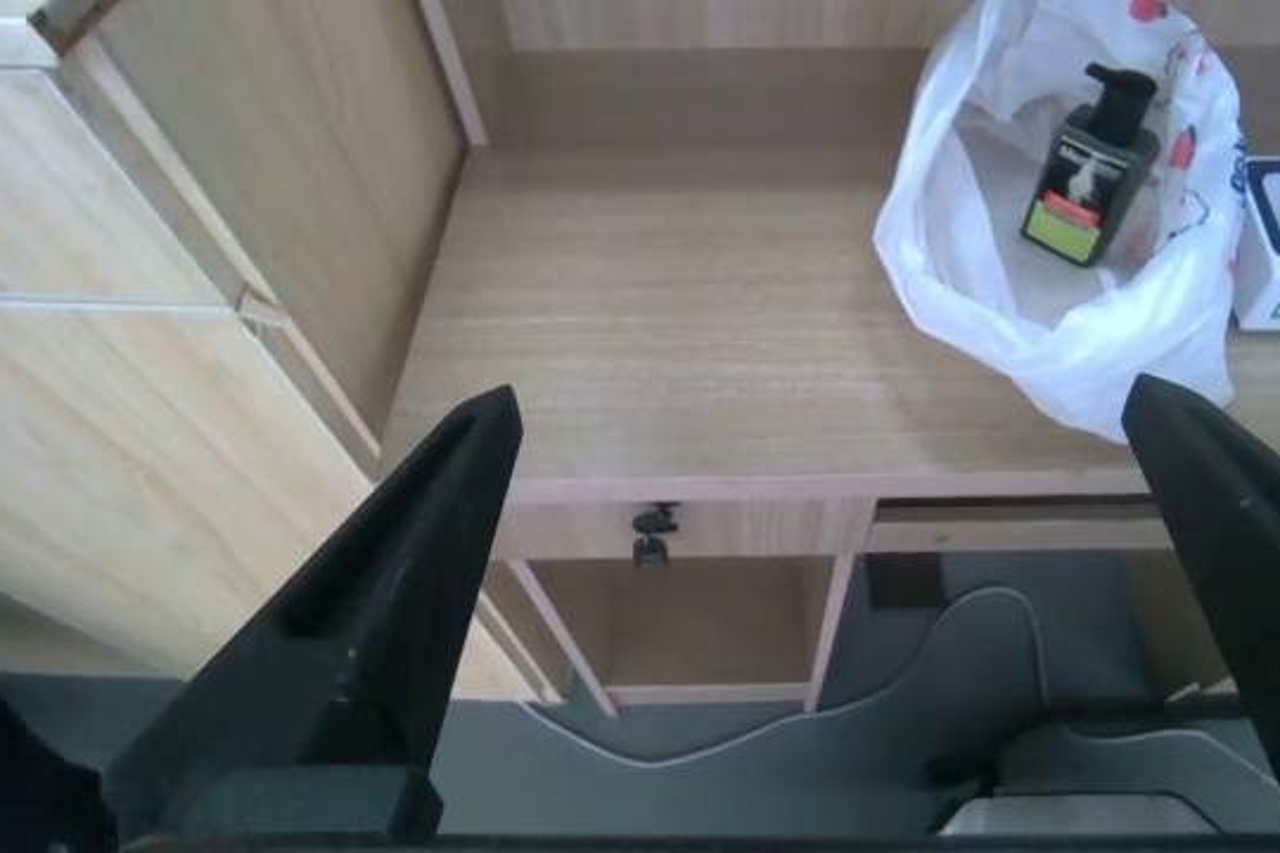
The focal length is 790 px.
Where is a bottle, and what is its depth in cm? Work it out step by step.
Position in the image: (1103, 157)
Opposite edges: (1057, 252), (1140, 73)
Size in the image = sqrt((1140 - 1057)^2 + (252 - 73)^2) = 197 px
True size ≈ 13.1 cm
Depth = focal length * true size / size in the image = 790 * 13.1 / 197 = 52.5 cm
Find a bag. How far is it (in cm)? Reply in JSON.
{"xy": [1070, 328], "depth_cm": 43.0}
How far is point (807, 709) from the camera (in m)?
1.08
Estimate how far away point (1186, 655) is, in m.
1.04
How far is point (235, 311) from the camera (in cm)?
41.1
